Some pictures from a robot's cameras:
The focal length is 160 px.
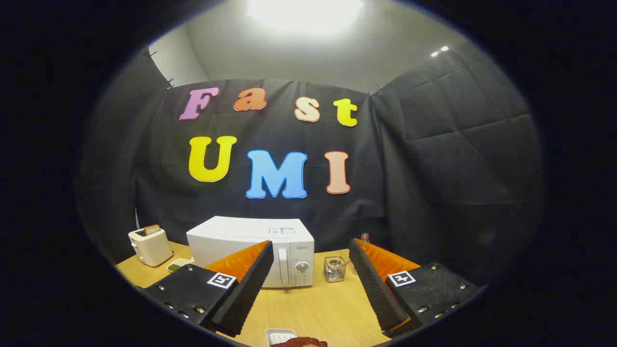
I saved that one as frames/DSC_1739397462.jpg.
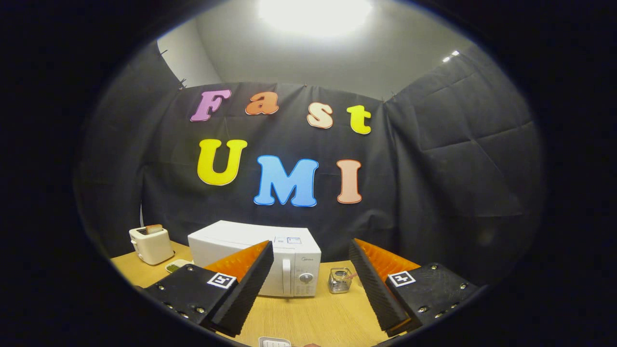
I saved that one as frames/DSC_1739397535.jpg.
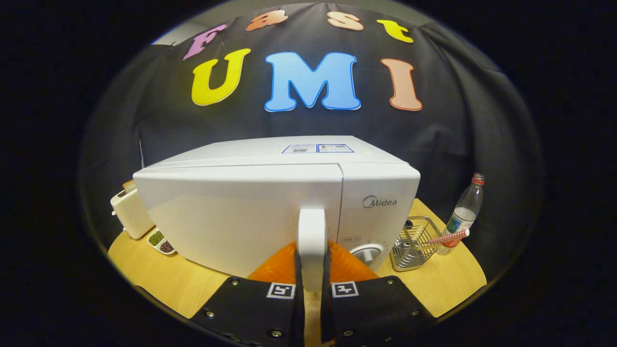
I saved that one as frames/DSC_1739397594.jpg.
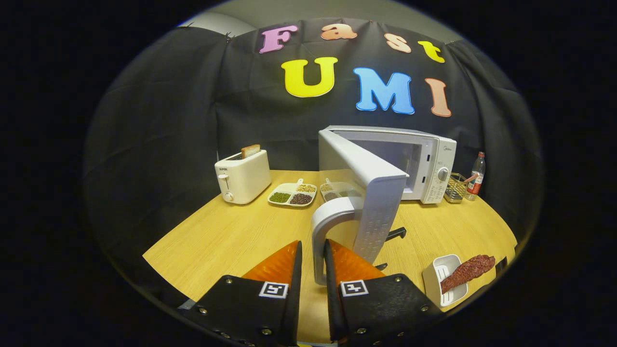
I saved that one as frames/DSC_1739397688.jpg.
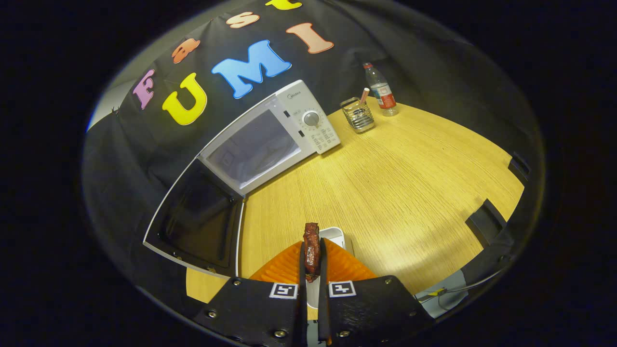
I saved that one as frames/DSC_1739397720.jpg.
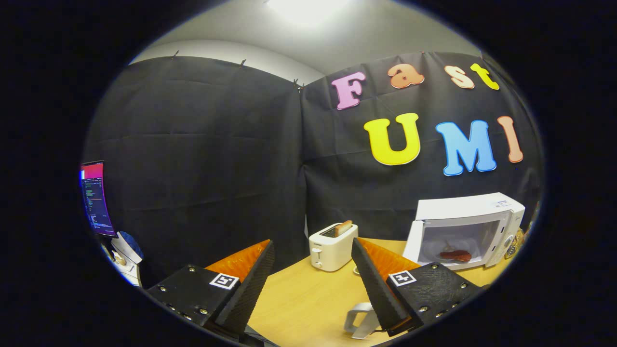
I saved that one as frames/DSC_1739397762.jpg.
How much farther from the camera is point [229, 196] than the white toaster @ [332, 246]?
around 21.8 cm
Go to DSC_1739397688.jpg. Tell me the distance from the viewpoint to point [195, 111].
around 61.3 cm
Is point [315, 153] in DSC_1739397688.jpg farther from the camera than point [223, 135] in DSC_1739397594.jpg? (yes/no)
yes
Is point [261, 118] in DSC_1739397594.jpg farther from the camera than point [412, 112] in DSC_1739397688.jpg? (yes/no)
no
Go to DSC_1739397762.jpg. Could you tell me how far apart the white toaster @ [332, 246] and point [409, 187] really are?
around 53.3 cm
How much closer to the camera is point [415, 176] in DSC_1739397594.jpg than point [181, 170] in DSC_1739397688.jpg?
48.7 cm
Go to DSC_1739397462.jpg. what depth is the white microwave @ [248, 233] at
around 42.6 cm
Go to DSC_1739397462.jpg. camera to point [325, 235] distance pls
around 85.6 cm
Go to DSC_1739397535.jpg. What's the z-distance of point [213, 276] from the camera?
around 6.4 cm
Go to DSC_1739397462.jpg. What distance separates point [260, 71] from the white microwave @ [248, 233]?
around 149.3 cm
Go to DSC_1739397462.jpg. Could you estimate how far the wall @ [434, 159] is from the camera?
around 57.7 cm
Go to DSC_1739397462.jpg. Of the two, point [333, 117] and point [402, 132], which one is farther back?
point [333, 117]
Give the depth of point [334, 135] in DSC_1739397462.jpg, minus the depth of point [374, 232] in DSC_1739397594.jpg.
86.7 cm
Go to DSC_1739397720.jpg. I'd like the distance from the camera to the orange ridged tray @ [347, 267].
around 8.8 cm
